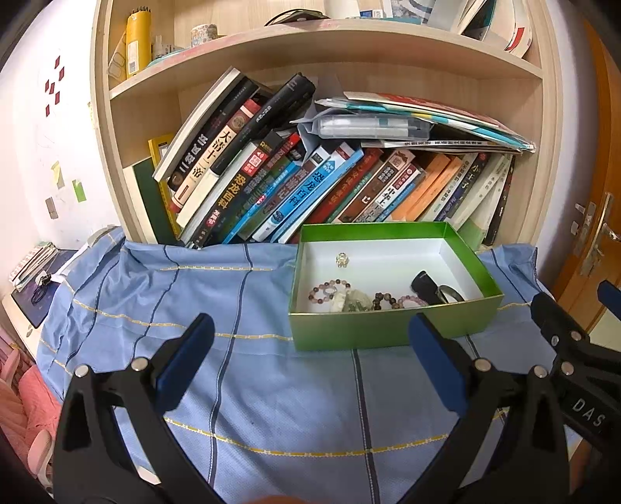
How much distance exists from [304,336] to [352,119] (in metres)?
0.291

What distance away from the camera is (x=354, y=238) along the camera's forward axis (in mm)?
420

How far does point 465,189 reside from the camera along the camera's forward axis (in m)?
0.362

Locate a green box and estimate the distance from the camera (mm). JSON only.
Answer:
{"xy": [388, 326], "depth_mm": 249}

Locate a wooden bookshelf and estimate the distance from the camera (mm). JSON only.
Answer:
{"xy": [117, 155], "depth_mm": 315}

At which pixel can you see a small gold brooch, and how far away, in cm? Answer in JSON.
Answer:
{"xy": [342, 259], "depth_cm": 41.8}

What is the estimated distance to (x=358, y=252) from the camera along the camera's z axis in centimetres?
43.1

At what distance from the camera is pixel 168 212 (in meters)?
0.452

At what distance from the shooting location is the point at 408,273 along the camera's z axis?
39.2 cm

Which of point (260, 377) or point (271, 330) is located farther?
point (271, 330)

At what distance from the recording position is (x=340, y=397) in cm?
22.6

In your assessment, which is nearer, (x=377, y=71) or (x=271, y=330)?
(x=271, y=330)

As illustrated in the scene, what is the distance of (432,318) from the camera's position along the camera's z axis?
0.792 feet

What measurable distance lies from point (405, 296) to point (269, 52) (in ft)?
1.499

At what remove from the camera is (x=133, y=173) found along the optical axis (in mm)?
338

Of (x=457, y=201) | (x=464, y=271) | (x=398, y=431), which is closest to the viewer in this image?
(x=398, y=431)

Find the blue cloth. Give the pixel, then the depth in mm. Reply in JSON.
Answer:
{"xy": [252, 388], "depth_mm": 237}

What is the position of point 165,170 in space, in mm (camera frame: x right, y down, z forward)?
(-255, -135, 349)

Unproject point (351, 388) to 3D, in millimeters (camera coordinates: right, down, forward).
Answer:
(46, 161, 234)

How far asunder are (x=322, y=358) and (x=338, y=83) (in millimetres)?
522

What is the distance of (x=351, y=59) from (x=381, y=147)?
25.7cm
